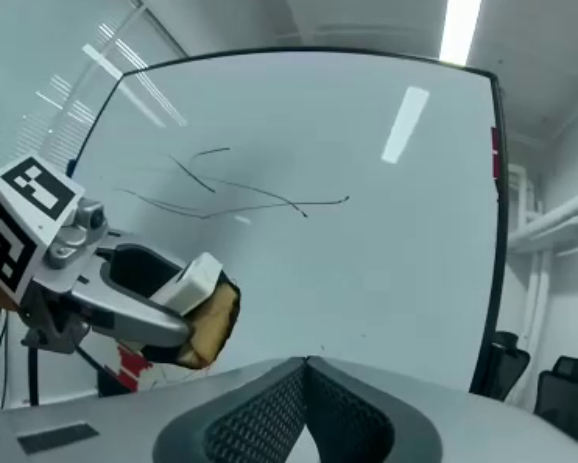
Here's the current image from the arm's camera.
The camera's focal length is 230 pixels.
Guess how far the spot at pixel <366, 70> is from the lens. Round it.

17 inches

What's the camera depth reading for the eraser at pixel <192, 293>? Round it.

7 inches

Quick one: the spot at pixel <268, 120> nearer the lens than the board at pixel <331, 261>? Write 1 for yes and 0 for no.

0

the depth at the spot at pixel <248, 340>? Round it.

15 inches

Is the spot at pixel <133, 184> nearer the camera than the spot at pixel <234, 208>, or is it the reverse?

the spot at pixel <234, 208>

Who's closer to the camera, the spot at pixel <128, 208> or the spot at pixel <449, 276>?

the spot at pixel <449, 276>

